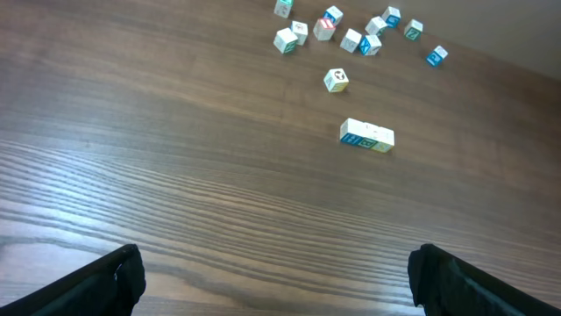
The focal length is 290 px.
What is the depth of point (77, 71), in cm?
41.3
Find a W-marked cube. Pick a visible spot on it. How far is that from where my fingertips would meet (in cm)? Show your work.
Where the fingertips would meet: pixel (278, 260), depth ≈ 9.5 cm
W-marked cube: pixel (285, 42), depth ≈ 52.5 cm
Ahead = object depth − fingertip depth = 52.5 − 9.5 = 43.0 cm
Right of the fingertips ≈ 0.8 cm
Down from the fingertips ≈ -24.9 cm
Straight-line distance = √(ahead² + right² + down²) = √(43.0² + 0.8² + (-24.9)²) = 49.7 cm
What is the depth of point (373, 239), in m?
0.435
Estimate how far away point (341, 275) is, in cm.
39.7
